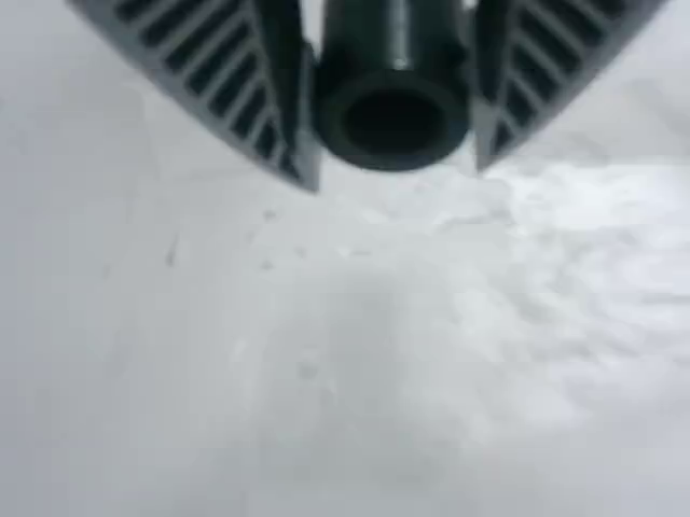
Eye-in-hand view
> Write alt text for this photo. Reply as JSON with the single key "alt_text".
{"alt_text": "Blurry view from a robot gripper, with two ribbed fingers and a dark cylinder above a pale, marked surface"}
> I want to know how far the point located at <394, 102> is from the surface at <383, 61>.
roughly 14 millimeters
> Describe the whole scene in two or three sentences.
The camera looks past a dark cylindrical part and two ribbed gripper fingers at the top of the view. Beyond them is a pale, whitish-grey surface with a few small dark marks and a brighter, uneven patch on the right. The image is blurry and no clear separate object can be made out on the surface.
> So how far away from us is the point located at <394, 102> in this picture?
roughly 96 millimeters
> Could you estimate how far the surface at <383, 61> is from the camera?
roughly 82 millimeters
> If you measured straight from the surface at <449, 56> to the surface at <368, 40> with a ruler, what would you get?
roughly 14 millimeters
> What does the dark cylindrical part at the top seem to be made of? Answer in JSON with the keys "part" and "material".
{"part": "dark cylindrical part", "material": "a smooth, slightly shiny material, possibly plastic or metal"}
